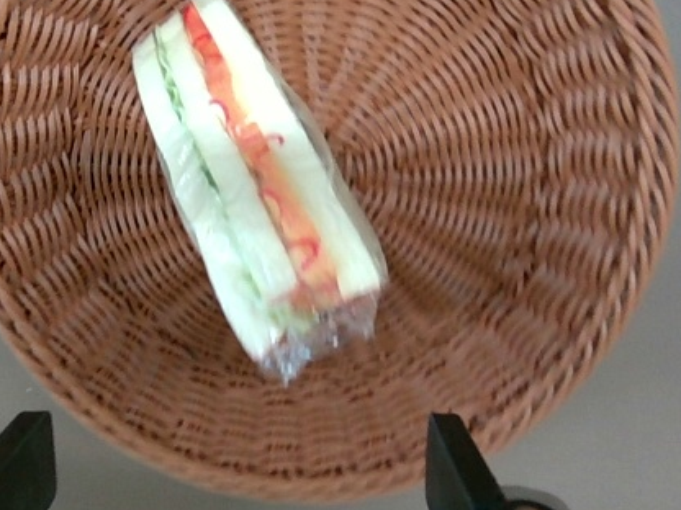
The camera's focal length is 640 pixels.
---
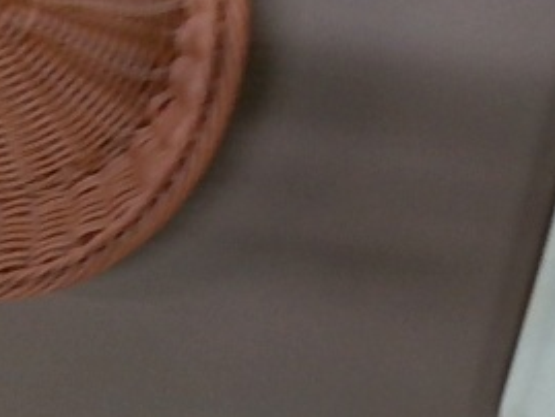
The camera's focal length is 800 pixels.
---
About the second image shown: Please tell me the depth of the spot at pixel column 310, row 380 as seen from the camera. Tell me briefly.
452 millimetres from the camera.

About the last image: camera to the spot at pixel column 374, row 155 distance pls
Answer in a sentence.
It's roughly 404 millimetres from the lens.

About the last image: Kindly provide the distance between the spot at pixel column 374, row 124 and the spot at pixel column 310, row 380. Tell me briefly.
About 152 millimetres apart.

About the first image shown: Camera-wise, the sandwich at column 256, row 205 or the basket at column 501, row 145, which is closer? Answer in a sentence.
That would be the sandwich.

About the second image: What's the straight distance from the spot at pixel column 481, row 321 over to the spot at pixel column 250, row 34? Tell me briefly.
Close to 193 millimetres.

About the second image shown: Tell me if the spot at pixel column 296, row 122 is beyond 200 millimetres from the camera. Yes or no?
yes

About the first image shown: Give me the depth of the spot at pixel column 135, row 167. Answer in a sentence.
The camera is 283 millimetres from the spot at pixel column 135, row 167.

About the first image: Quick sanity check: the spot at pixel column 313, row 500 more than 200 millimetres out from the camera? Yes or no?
yes

